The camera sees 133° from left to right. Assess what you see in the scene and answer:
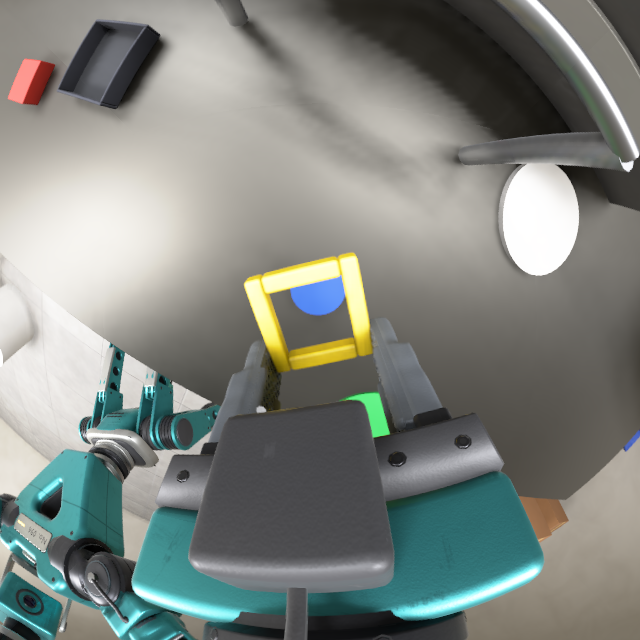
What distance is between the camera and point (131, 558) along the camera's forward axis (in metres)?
2.036

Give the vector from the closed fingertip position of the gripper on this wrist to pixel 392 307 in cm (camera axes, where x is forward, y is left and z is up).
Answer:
(10.0, -6.8, 2.9)

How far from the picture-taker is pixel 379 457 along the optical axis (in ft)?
0.205

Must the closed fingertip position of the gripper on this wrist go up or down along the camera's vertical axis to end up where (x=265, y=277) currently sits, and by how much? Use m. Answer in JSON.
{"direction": "up", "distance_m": 0.037}

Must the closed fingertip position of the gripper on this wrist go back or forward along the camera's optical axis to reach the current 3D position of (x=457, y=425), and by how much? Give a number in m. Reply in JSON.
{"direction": "back", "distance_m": 0.093}

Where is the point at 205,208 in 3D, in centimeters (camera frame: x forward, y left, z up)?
(21.1, 9.9, 9.6)

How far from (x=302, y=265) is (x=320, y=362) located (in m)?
0.054

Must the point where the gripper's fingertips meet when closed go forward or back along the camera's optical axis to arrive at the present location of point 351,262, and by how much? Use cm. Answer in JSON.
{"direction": "back", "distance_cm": 3.2}

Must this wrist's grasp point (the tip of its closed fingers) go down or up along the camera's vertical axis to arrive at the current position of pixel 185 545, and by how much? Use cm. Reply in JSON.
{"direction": "down", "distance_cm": 3.7}

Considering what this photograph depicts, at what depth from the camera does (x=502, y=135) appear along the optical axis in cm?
17.7

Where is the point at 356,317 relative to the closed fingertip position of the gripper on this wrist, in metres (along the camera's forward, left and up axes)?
(-0.020, -0.017, 0.018)

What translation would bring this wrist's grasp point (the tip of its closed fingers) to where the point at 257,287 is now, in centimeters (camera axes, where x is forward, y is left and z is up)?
(-2.8, 3.2, 3.2)

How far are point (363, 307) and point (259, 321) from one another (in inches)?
2.08

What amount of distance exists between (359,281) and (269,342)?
56 millimetres

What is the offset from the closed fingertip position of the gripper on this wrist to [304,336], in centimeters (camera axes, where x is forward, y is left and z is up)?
(11.3, 1.7, 0.1)

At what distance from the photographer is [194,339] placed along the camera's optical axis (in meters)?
0.270

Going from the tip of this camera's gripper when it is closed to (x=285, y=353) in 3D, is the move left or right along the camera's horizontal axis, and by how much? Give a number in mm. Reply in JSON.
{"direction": "left", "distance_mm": 20}

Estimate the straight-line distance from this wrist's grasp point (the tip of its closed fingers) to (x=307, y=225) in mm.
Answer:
116

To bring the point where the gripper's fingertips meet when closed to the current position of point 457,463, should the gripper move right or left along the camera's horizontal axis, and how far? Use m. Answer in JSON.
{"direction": "right", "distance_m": 0.032}

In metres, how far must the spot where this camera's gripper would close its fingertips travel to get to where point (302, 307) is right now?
0.096
